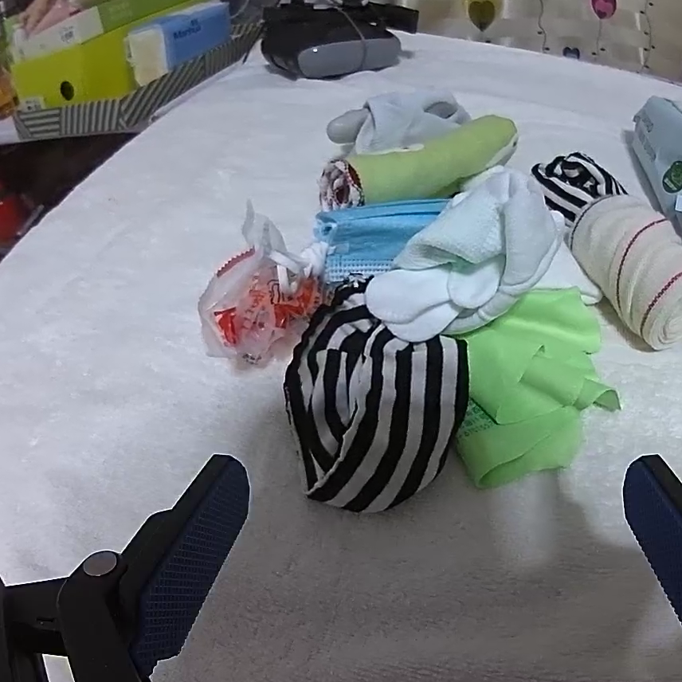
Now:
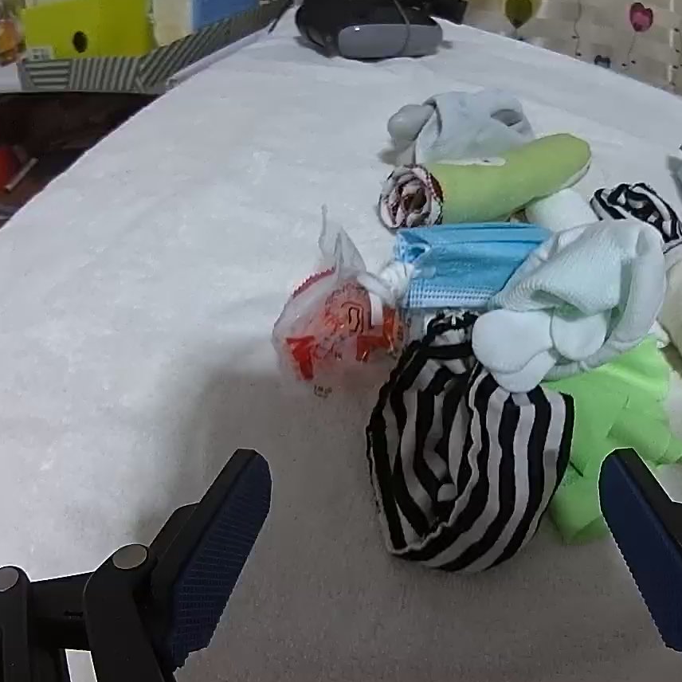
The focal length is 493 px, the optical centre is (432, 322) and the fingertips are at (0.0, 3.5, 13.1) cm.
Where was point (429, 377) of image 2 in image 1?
[341, 337]
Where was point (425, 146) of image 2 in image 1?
[364, 146]
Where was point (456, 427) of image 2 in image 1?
[355, 375]
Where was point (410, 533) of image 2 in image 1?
[320, 475]
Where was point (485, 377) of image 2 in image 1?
[382, 329]
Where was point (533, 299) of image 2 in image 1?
[425, 256]
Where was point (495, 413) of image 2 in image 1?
[390, 359]
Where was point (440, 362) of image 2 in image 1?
[353, 325]
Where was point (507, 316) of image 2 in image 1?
[403, 275]
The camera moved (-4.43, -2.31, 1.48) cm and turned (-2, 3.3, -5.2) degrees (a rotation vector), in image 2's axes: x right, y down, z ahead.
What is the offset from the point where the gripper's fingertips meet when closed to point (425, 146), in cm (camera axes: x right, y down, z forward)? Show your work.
Match in image 1: (364, 146)
Lens distortion: small
Without the rotation = (364, 146) rotated by (2, -3.3, 5.2) degrees = (351, 118)
Shift in x = 351 − 425 = -74 px
Pixels from centre = 351 − 432 = -81 px
Depth = (focal length × move right − pixels from centre × move ahead) ÷ shift = (493 × (-4.43) − (-81) × 1.48) ÷ (-74) = (-2183.99 − (-119.88)) ÷ (-74) = -2064.11 ÷ (-74) = 27.9 cm
Right of the camera ≈ -0.4 cm
Down from the camera ≈ -10.4 cm
From the fingertips = (right, down, depth) − fingertips = (-0.4, -10.4, 27.9) − (0.0, 3.5, 13.1) = (-0.4, -13.9, 14.8) cm
Would closing now pinch that exact spot? no
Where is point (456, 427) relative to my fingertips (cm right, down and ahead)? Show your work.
Match in image 1: (355, 375)
Lens distortion: small
Without the rotation = (355, 375) rotated by (2, -3.3, 5.2) degrees = (322, 350)
Shift in x = 322 − 456 = -134 px
Pixels from centre = 322 − 432 = -110 px
Depth = (focal length × move right − pixels from centre × move ahead) ÷ shift = (493 × (-4.43) − (-110) × 1.48) ÷ (-134) = (-2183.99 − (-162.8)) ÷ (-134) = -2021.19 ÷ (-134) = 15.1 cm
Right of the camera = (x − centre x) × depth ÷ focal length = (456 − 432) × 15.1 ÷ 493 = 0.7 cm
Down from the camera = (y − centre y) × depth ÷ focal length = (427 − 322) × 15.1 ÷ 493 = 3.2 cm
From the fingertips = (right, down, depth) − fingertips = (0.7, 3.2, 15.1) − (0.0, 3.5, 13.1) = (0.7, -0.3, 2.0) cm
Would closing now pinch that exact spot? no
